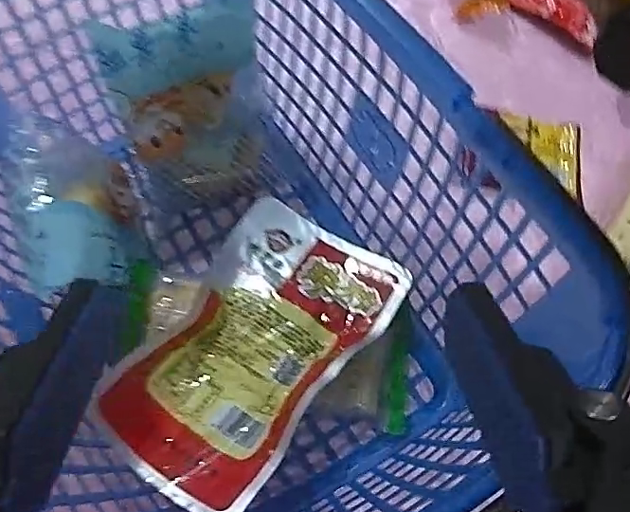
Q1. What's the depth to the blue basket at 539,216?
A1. About 162 millimetres

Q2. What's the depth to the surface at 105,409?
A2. About 219 millimetres

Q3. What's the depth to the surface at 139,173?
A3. About 292 millimetres

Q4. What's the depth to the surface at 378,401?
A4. About 254 millimetres

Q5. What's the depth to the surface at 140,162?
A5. About 278 millimetres

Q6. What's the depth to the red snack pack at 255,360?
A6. About 244 millimetres

